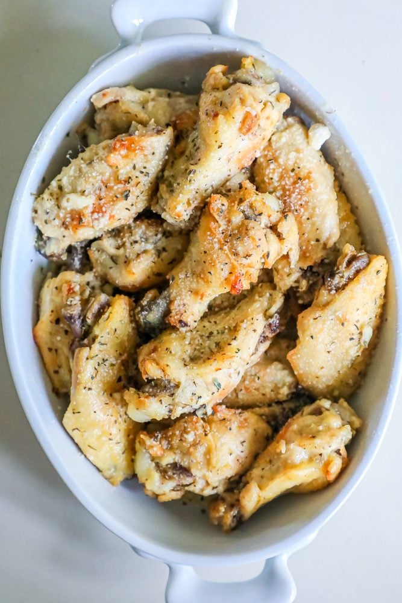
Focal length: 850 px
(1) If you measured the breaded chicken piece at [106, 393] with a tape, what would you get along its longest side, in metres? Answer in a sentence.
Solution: End to end, the breaded chicken piece at [106, 393] spans about 0.083 metres.
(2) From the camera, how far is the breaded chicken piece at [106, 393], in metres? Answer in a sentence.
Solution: The image puts the breaded chicken piece at [106, 393] at a depth of 0.397 metres.
